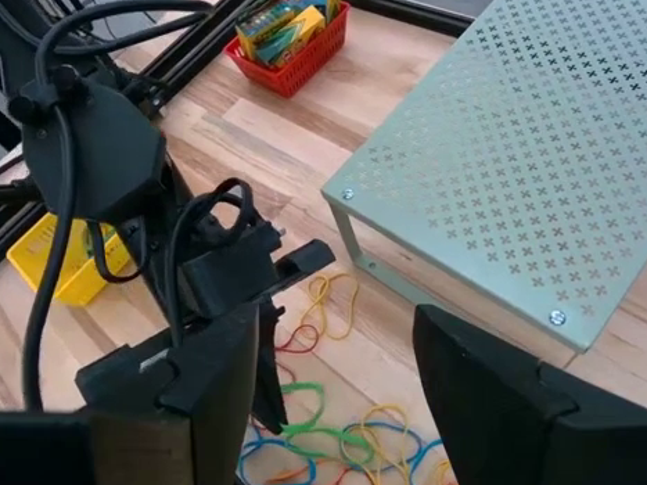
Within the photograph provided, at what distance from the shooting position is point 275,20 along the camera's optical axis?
1.851 ft

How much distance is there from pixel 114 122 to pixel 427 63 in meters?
0.49

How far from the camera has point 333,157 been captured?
1.838ft

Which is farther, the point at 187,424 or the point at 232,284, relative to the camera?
the point at 232,284

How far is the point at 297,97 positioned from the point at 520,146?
0.35 metres

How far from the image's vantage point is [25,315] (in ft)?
1.76

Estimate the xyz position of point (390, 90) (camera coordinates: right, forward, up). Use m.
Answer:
(0.086, 0.595, 0.198)

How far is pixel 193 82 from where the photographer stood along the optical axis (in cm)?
68.7

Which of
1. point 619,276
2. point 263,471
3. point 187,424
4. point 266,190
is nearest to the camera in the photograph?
point 187,424

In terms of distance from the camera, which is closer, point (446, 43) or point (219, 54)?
point (446, 43)

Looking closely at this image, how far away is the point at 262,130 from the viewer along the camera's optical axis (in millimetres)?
606

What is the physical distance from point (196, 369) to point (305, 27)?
580 mm

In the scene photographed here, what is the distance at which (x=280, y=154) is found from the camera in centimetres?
58.0

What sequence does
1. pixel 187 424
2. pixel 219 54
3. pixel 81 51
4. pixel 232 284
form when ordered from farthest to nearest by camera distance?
pixel 219 54 → pixel 81 51 → pixel 232 284 → pixel 187 424

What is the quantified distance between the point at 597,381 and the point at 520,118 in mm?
229

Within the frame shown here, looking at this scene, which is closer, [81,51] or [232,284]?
[232,284]

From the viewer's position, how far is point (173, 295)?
0.832 ft

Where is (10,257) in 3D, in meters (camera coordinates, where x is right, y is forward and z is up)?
(-0.369, 0.503, -0.017)

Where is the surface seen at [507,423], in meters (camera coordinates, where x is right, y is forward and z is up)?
(0.028, 0.069, -0.027)

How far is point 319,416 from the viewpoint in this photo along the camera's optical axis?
41.6cm

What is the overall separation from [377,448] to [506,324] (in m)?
0.16

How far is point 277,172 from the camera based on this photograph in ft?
1.86

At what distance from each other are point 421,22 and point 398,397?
0.51 metres
